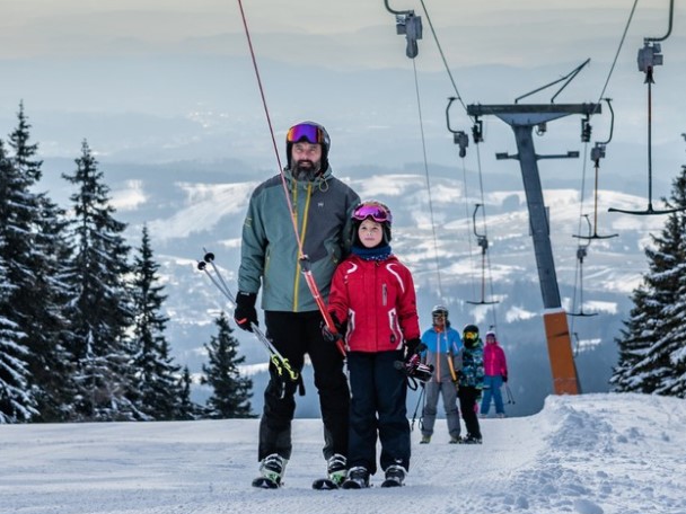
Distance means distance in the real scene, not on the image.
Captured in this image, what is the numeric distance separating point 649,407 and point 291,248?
14.3 m

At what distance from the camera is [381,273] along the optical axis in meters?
7.91

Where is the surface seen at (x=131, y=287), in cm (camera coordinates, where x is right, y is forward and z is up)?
(-825, 5303, -121)

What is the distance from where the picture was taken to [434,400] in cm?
1620

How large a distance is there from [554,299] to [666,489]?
78.2 feet

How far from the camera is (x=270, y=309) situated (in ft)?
26.6

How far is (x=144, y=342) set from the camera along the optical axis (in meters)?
53.4

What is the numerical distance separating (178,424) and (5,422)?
16.4m

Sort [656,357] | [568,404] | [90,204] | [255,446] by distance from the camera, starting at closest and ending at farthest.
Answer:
1. [255,446]
2. [568,404]
3. [656,357]
4. [90,204]

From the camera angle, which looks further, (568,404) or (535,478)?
(568,404)

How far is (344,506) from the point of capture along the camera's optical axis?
685cm

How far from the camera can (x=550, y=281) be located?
1240 inches

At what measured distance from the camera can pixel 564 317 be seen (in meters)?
31.3

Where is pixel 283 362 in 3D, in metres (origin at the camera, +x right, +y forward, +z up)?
(-0.35, 7.96, -0.62)

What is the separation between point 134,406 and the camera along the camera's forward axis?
154 ft

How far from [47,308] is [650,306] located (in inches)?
796

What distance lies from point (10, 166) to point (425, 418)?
91.7 ft

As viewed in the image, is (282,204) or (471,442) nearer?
(282,204)

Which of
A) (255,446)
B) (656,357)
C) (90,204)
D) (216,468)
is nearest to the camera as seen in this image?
(216,468)

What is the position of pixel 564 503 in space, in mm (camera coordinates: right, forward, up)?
(1129, 6803, -1256)

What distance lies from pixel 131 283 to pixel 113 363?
8357 millimetres

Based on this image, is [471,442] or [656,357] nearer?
[471,442]

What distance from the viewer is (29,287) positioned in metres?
38.9
